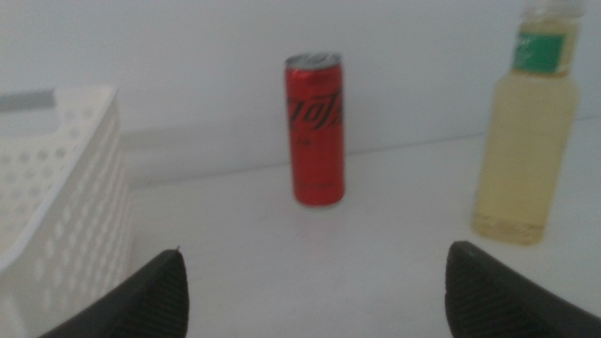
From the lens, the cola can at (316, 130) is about 15 inches away.
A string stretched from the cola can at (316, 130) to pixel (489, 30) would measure 11 inches.
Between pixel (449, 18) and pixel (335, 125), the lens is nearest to pixel (335, 125).
